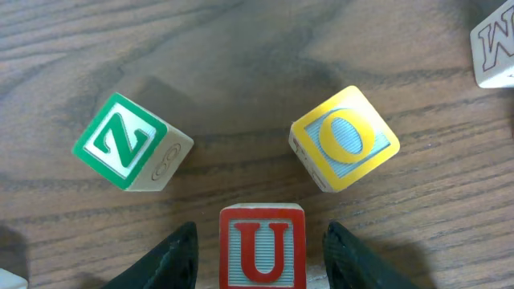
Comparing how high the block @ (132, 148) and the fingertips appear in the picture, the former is higher.
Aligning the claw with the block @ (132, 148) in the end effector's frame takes 4.7cm left and 2.7cm up.
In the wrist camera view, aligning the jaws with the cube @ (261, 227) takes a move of 0.2cm right and 0.6cm up.
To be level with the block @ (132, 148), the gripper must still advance 1.8cm.
